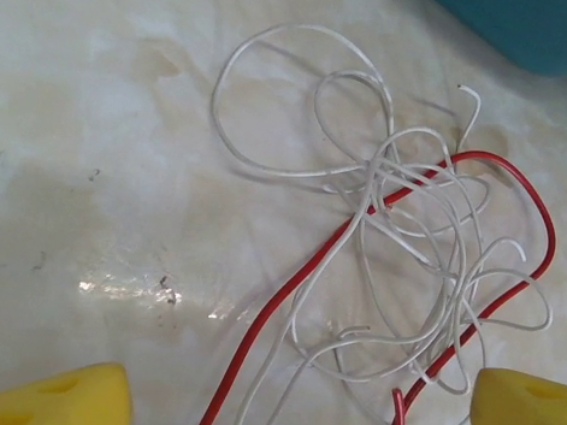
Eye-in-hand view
Guess how far the spot at x=472, y=133 is from the lens. Tell me briefly.
Somewhere near 21.5 cm.
Guess how far the spot at x=413, y=370 is from the lens. Tell me briefly.
Somewhere near 18.1 cm.
Guess how far the spot at x=387, y=356 is from the lens. Tell me briefly.
Somewhere near 17.9 cm.
Guess how far the spot at x=93, y=265 is from the lens. Tell me briefly.
Somewhere near 13.4 cm.
Guess how far the spot at x=541, y=113 is from the lens. Tell me briefly.
Somewhere near 24.1 cm.
Guess how far the spot at x=394, y=377 is from the lens. Tell me briefly.
Somewhere near 18.0 cm.
